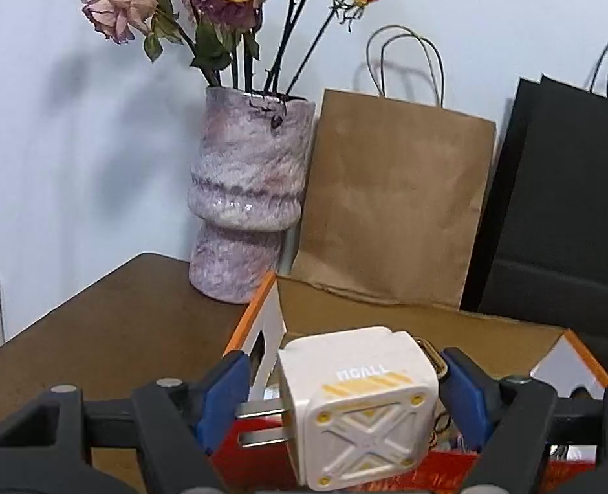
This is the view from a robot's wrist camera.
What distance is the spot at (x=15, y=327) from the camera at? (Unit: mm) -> 815 millimetres
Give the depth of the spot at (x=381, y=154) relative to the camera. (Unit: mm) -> 537 millimetres
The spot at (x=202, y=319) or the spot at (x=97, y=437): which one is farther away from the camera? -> the spot at (x=202, y=319)
